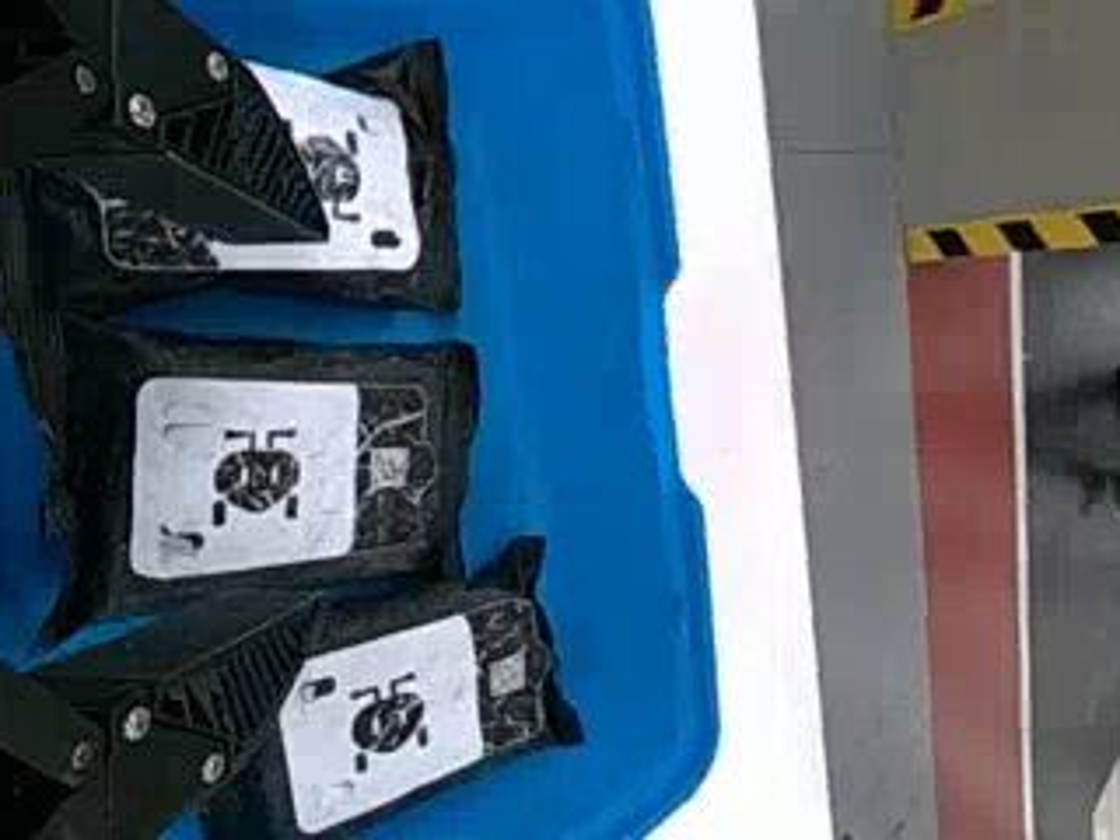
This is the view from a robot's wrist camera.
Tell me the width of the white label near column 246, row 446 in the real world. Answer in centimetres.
Somewhere near 6.3 centimetres.

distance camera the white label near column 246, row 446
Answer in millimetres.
Maybe 217 millimetres.

